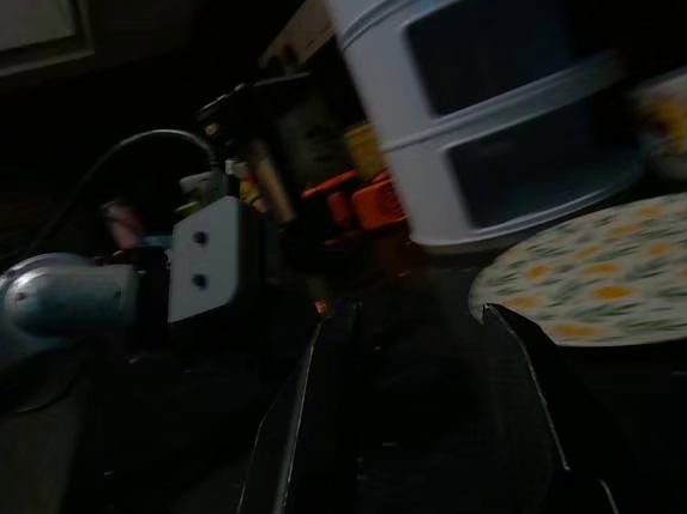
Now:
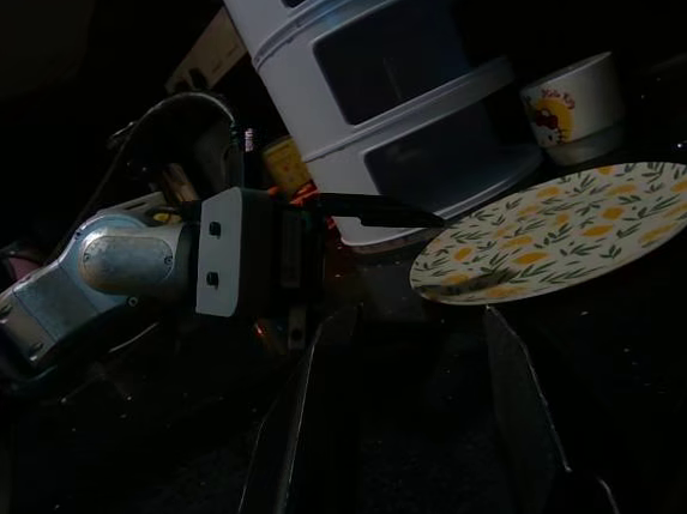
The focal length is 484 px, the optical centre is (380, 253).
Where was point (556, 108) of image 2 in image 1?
[669, 114]
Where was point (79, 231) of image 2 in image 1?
moved
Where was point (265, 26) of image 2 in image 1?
[356, 6]
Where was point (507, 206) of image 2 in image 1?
[596, 223]
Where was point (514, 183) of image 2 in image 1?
[609, 196]
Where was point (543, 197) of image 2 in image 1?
[641, 217]
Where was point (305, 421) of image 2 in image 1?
on the gripper
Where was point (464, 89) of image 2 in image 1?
[565, 86]
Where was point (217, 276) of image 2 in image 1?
moved
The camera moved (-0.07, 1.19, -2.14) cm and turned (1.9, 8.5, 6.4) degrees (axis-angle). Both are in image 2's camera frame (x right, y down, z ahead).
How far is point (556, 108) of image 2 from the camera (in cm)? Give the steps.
Same point in image 1: (669, 114)
Lens distortion: small
With the camera's turn undone = (669, 114) rotated by (-1.9, -8.5, -6.4) degrees = (562, 115)
Disparity in y = 115 − 108 = 7 px, too small to triangulate
Estimated depth ≈ 41.7 cm
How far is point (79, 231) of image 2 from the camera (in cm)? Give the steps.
Same point in image 1: it moved, so can't triangulate
Estimated depth ≈ 24.6 cm
